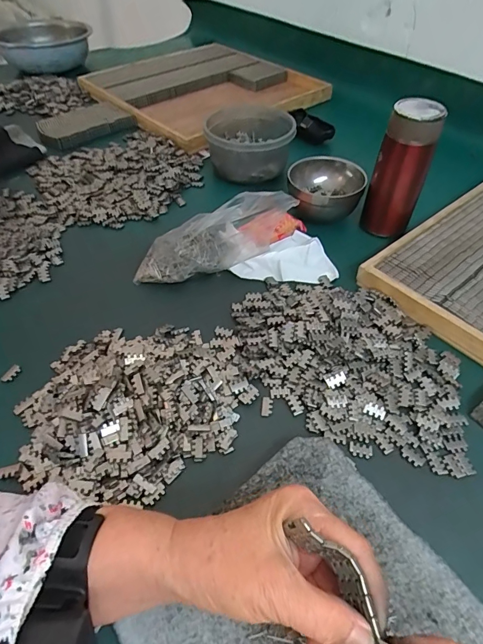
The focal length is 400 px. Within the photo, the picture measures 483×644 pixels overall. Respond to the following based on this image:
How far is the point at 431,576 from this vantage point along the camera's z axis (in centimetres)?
28.4

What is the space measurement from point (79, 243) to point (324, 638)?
544mm

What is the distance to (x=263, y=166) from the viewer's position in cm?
66.7

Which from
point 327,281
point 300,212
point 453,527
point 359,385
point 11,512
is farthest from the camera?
point 300,212

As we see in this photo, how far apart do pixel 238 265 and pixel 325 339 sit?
0.168 metres

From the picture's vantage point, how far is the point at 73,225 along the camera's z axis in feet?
1.934

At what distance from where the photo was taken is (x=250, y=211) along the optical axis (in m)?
0.477

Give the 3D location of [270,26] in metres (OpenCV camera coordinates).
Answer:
(0.079, -0.823, 1.109)

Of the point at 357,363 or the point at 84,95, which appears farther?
the point at 84,95

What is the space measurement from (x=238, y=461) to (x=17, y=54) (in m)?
1.238

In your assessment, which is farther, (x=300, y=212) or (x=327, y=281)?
(x=300, y=212)

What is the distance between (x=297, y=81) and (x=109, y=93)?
17.22 inches

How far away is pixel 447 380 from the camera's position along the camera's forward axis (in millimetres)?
402

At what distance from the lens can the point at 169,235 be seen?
0.485m

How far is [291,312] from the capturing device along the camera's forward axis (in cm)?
44.0

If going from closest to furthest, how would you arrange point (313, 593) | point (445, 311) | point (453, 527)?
1. point (313, 593)
2. point (453, 527)
3. point (445, 311)

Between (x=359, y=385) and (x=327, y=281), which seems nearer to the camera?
(x=359, y=385)

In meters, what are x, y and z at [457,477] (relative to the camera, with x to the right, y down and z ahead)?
(0.184, 0.132, 0.339)

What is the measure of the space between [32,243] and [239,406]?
1.226 feet

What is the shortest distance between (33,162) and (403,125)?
2.061 feet

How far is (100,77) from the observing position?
898mm

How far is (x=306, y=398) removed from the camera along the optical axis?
15.04 inches

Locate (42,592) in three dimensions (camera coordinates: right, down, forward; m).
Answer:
(-0.113, 0.154, 0.227)
